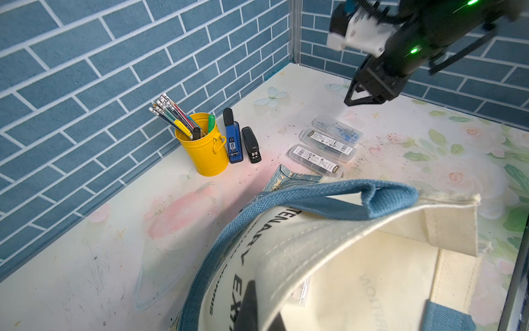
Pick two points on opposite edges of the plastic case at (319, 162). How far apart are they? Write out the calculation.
Actual span ≈ 13.9 cm
Edge pixels: (292, 148), (342, 174)
Span in the image = √((342 − 292)² + (174 − 148)²) = 56 px
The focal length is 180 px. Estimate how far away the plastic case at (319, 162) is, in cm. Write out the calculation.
Depth = focal length × actual span / span in the image = 180 × 13.9 / 56 = 44.7 cm
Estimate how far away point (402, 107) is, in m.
0.536
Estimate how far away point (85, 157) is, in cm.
43.4
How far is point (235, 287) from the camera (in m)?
0.109
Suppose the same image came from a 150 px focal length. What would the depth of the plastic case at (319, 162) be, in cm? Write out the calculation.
Depth = focal length × actual span / span in the image = 150 × 13.9 / 56 = 37.2 cm
